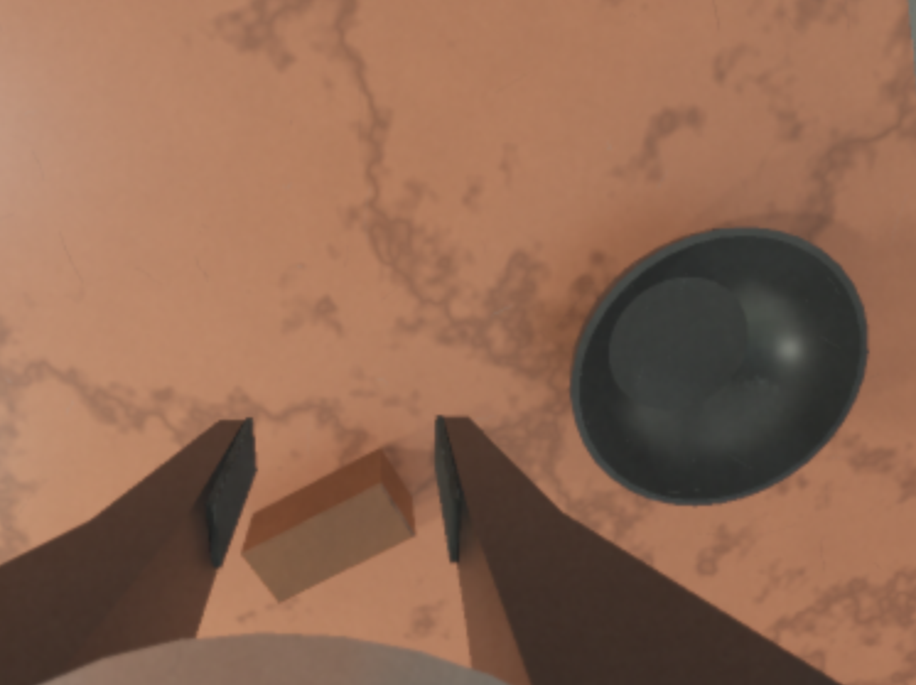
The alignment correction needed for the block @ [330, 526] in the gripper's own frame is 1 cm left and 8 cm down.
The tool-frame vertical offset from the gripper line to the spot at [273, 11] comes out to 11 cm up.
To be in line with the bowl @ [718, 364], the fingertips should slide 15 cm right.
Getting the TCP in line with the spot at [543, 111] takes 7 cm right and 8 cm up.
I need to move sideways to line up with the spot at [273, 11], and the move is 3 cm left.
